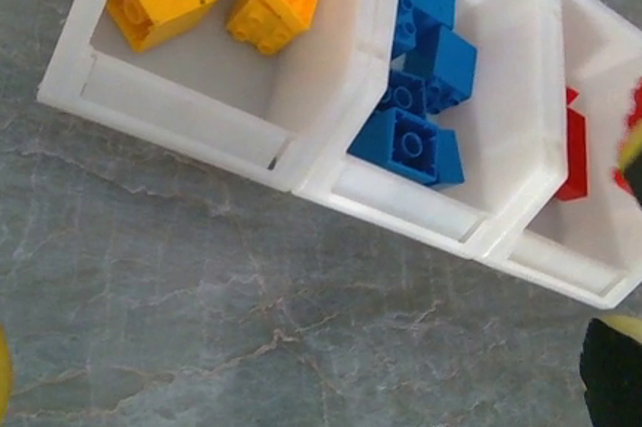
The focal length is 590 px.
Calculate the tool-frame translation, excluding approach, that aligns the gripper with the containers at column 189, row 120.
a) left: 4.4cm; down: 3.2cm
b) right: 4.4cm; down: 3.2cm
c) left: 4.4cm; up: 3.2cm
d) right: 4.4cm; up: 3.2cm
a) left: 4.4cm; down: 3.2cm
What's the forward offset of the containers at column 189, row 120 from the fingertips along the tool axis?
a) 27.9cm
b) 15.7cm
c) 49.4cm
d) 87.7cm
b) 15.7cm
